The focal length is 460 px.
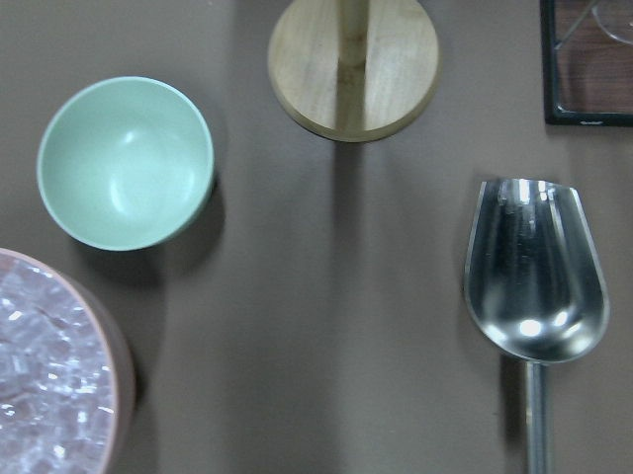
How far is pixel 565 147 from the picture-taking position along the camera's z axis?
378mm

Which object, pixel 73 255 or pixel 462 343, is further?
pixel 73 255

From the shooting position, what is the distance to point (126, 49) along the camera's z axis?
41.9cm

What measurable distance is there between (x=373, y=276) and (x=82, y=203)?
0.24 m

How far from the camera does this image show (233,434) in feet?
1.18

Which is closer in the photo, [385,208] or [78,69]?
[385,208]

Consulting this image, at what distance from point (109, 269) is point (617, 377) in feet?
1.36

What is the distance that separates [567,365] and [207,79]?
381 mm

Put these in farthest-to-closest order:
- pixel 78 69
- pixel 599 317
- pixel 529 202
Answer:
pixel 78 69
pixel 529 202
pixel 599 317

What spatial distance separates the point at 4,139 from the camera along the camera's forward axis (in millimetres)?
413

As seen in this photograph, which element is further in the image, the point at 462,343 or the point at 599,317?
the point at 462,343

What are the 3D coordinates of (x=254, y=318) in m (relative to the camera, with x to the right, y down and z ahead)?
(-0.051, 0.068, 0.373)

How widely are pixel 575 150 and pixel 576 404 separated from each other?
20.2 cm

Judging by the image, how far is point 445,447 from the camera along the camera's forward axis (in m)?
0.35

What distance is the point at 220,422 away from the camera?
0.36 m

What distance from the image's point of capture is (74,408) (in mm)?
321

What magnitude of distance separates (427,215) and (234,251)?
163 mm

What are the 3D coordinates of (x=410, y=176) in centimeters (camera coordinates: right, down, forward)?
(7.8, -5.0, 38.3)

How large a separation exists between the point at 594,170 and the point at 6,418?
1.587 feet

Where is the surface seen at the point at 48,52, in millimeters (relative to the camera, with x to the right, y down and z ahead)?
(-250, -171, 424)

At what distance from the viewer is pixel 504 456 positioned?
0.34 m

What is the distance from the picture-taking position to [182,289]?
0.38 m

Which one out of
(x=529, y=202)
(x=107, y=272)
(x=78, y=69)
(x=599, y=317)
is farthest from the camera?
(x=78, y=69)
